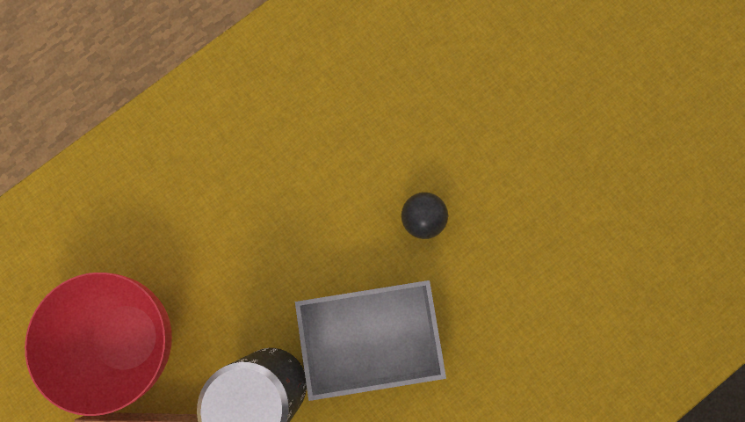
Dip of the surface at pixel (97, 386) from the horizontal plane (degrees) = 53
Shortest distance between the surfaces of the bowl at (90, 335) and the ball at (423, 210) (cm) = 21.9
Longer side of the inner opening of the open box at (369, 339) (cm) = 10.9
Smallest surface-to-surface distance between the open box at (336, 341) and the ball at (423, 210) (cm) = 3.8
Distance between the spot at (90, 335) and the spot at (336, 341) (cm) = 22.4
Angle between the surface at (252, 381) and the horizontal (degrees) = 0
